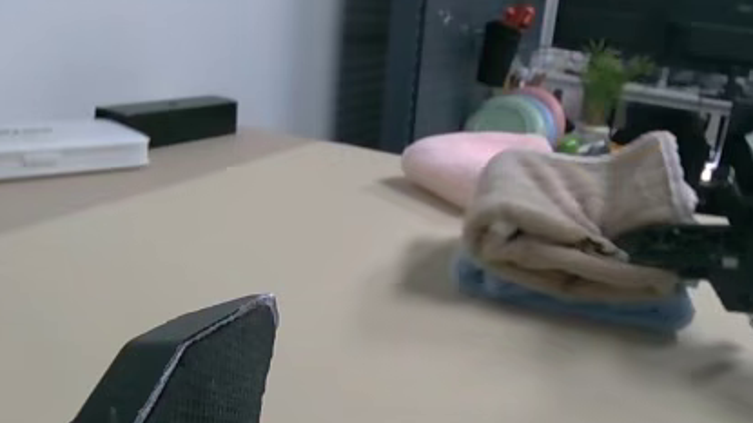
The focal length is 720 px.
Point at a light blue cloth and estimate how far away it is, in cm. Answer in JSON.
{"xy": [666, 316], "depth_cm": 43.3}
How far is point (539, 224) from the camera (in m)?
0.440
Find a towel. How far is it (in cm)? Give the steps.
Position in the image: (545, 213)
Endpoints: (465, 240), (694, 210)
Size in pixels = sqrt((694 - 465)**2 + (240 - 210)**2) = 231 px
Real size ~ 14.2 cm
Depth = focal length * real size / size in pixels = 720 * 14.2 / 231 = 44.3 cm
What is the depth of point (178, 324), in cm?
8.4
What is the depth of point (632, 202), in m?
0.454
